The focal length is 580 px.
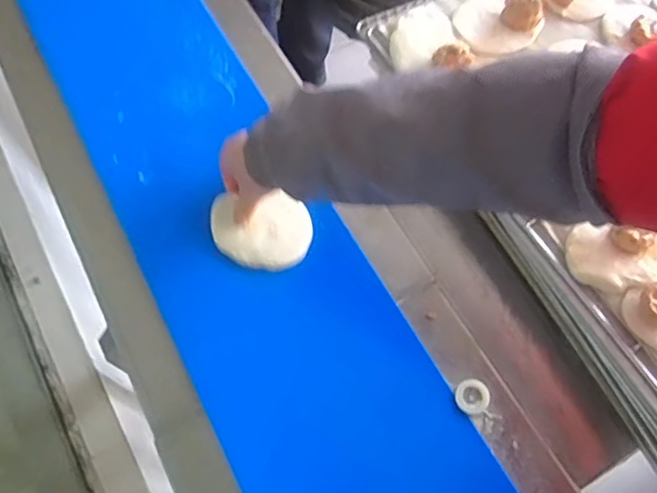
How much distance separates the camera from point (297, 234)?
58.6 cm

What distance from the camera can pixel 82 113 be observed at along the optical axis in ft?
2.19

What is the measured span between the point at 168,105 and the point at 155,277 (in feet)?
0.71

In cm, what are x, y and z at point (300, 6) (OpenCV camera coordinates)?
(-7.2, -61.7, 149.9)

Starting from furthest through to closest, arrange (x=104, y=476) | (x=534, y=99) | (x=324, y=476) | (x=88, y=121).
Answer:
1. (x=104, y=476)
2. (x=88, y=121)
3. (x=324, y=476)
4. (x=534, y=99)

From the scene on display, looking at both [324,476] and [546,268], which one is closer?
[324,476]

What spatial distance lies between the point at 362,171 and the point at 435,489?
28.5 centimetres

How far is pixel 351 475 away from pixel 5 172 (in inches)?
37.70

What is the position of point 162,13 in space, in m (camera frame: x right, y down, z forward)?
(-0.206, -0.291, 0.739)

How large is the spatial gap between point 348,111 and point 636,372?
13.65 inches

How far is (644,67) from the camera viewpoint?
292 mm

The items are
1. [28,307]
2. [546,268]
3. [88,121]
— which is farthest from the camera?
[28,307]

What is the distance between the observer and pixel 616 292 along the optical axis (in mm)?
516

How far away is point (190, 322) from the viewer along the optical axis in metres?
0.56

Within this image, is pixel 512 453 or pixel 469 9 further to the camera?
pixel 469 9

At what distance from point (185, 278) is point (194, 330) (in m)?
0.06

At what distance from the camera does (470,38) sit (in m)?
0.66

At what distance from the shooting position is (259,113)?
0.67 meters

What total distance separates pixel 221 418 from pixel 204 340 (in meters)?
0.08

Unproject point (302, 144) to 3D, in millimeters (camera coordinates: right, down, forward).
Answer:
(-20, -78, 449)

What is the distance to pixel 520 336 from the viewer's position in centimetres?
62.3

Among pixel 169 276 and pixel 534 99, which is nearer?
pixel 534 99

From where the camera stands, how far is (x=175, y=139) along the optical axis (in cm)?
66.0
